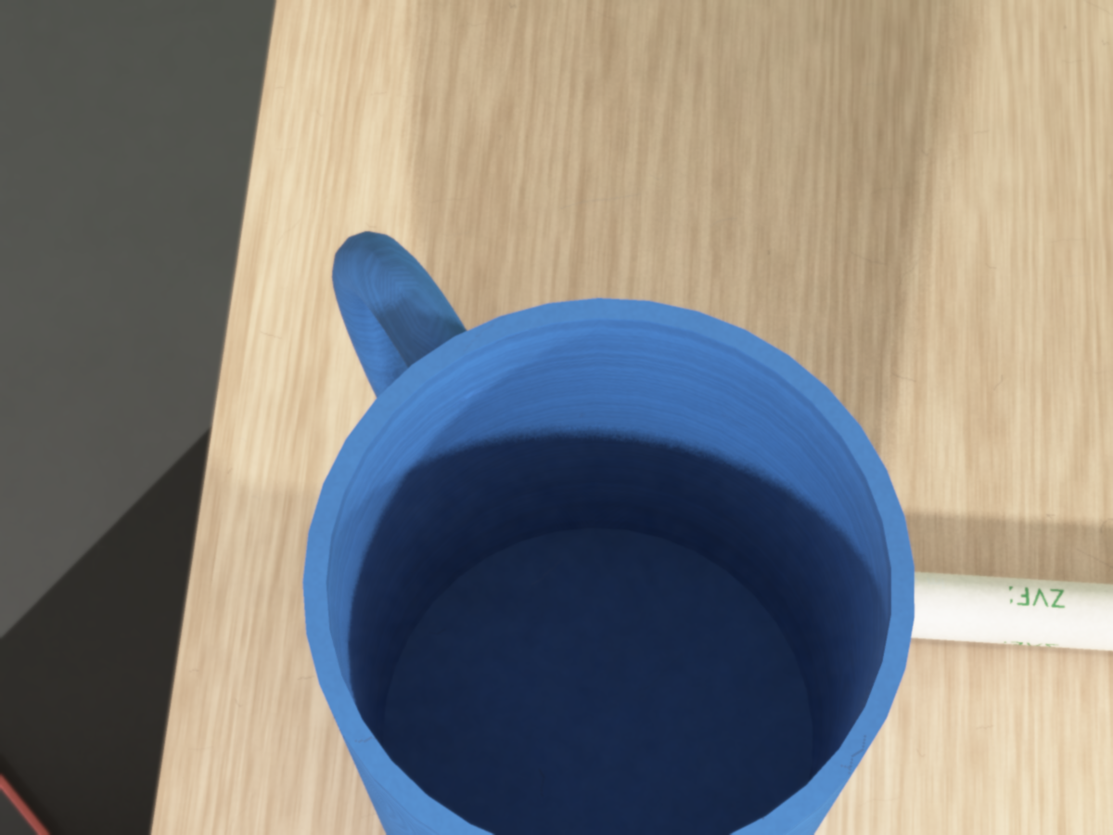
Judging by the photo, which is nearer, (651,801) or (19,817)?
(651,801)

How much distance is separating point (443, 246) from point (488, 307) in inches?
0.60

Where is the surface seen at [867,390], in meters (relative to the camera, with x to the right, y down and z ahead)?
(0.057, -0.005, 0.365)

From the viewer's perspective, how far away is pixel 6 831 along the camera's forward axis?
0.581m

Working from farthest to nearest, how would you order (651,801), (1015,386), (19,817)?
1. (19,817)
2. (1015,386)
3. (651,801)

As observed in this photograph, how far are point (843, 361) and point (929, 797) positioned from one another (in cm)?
8.1

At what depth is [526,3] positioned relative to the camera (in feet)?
1.302

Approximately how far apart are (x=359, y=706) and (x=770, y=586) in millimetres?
79

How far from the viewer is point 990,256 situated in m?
0.376

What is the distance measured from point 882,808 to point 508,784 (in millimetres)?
63

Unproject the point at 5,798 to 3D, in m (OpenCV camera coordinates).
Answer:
(-0.161, 0.111, 0.584)

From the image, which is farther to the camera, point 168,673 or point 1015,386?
point 168,673

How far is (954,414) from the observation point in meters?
0.364

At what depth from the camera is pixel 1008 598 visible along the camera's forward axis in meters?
0.339

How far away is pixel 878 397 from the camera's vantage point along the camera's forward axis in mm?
365

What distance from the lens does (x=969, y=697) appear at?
34.4 cm

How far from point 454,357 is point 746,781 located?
106 millimetres

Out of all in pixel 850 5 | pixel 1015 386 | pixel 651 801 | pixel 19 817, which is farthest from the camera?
pixel 19 817

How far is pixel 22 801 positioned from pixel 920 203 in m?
0.344

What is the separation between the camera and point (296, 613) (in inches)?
13.77

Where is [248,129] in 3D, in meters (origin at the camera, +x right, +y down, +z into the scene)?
(-0.104, -0.097, 0.678)

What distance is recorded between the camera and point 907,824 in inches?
13.22

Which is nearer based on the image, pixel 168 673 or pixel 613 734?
pixel 613 734
